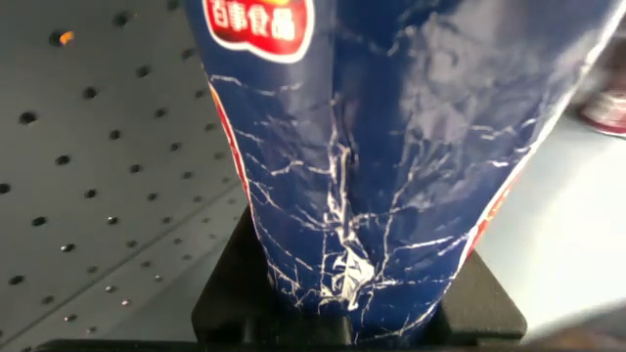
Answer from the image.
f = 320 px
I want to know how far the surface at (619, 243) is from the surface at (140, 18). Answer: 43.7cm
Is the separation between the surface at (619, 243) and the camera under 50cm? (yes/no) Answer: yes
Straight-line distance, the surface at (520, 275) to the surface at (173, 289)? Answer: 29.7cm
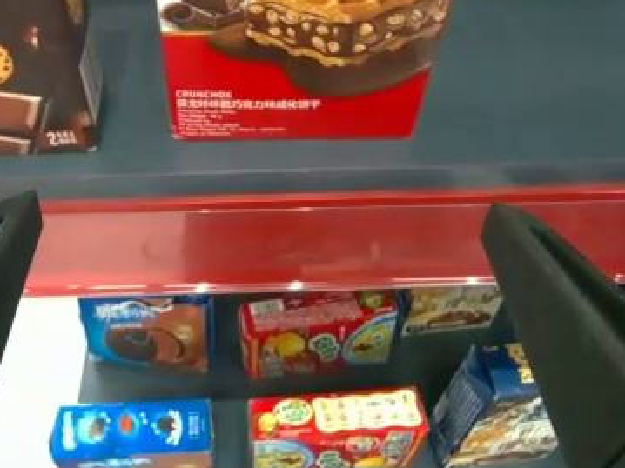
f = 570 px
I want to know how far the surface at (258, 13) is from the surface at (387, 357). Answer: 45.5cm
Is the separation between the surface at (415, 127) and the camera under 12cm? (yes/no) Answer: no
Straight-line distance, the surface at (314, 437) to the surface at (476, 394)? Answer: 13.1cm
